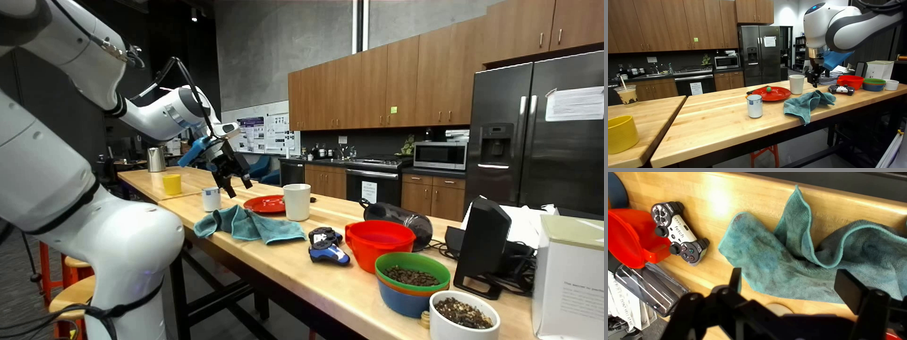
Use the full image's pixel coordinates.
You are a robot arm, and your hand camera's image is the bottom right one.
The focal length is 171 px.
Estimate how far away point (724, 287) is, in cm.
11.6
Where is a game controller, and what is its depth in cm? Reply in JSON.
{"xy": [678, 232], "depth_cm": 34.3}
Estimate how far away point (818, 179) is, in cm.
108.0
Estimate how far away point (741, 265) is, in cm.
32.3
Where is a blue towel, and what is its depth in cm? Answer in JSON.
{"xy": [785, 272], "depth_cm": 28.4}
